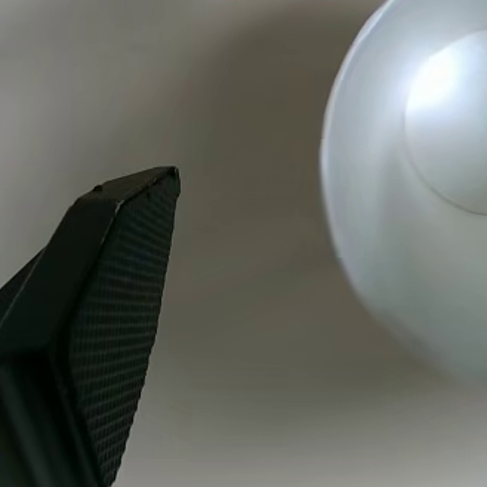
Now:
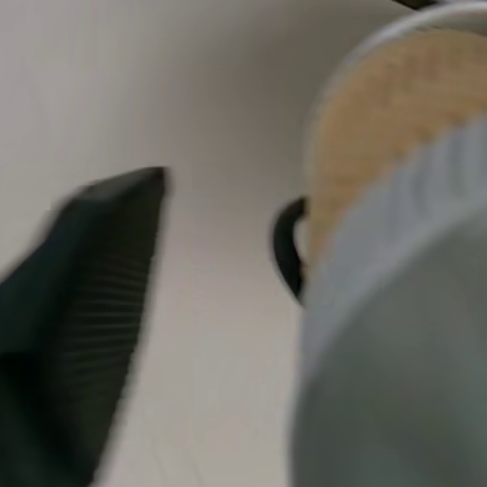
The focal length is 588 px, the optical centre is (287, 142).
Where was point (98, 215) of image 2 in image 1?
on the gripper
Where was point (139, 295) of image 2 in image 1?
on the gripper
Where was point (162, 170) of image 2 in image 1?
on the gripper
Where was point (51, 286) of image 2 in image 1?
on the gripper
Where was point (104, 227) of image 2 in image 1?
on the gripper
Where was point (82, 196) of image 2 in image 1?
on the gripper
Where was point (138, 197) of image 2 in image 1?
on the gripper
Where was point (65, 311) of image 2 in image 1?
on the gripper
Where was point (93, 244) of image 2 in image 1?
on the gripper
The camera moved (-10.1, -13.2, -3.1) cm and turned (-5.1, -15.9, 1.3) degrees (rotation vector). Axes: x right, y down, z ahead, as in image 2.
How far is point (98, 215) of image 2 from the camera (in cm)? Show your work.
In image 1: it moves with the camera, so can't triangulate
Estimated depth ≈ 7.4 cm
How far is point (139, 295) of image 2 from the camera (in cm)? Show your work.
In image 1: it moves with the camera, so can't triangulate
Estimated depth ≈ 8.7 cm
